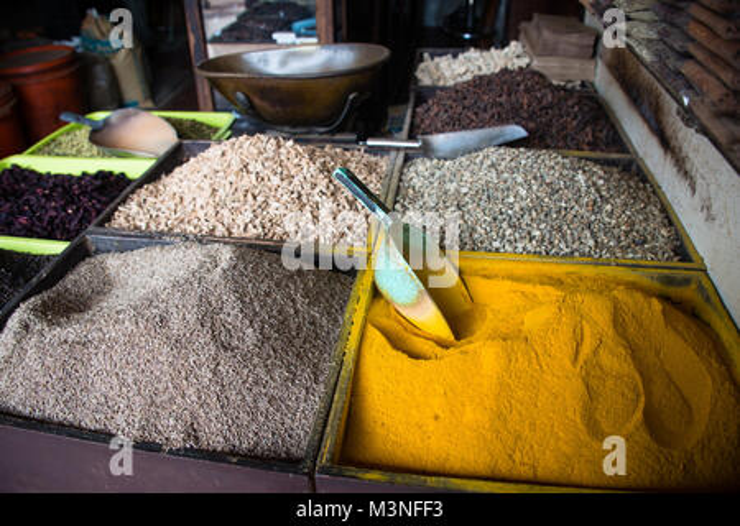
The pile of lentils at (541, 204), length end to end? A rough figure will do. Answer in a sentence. The length of the pile of lentils at (541, 204) is about 0.4 metres.
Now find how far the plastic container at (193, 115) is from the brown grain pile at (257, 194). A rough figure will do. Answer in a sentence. distance from the brown grain pile at (257, 194) to the plastic container at (193, 115) is roughly 0.5 metres
